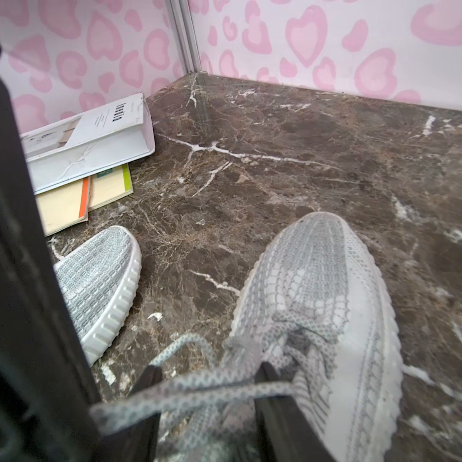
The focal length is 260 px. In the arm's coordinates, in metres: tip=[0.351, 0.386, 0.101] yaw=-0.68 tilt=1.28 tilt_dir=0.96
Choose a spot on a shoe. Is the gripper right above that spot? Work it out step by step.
Shoe: at (98, 273)
Going straight down, the gripper lands at: (238, 434)
Error right in the picture ≈ -0.103 m
Error up in the picture ≈ 0.099 m
Picture right, in the arm's axes = (cos(yaw), sin(yaw)) = (cos(-0.68), sin(-0.68)) = (0.778, -0.629)
Picture up, in the arm's axes = (-sin(yaw), cos(yaw)) = (0.629, 0.778)
Move = error right × picture right + error up × picture up = -0.103 × (0.778, -0.629) + 0.099 × (0.629, 0.778) = (-0.018, 0.142) m
New position = tip + move = (0.351, 0.386) + (-0.018, 0.142) = (0.333, 0.528) m
Distance to move = √((-0.018)² + 0.142²) = 0.143 m
Lined up (within 0.02 m)? 0.143 ≥ 0.02, so no
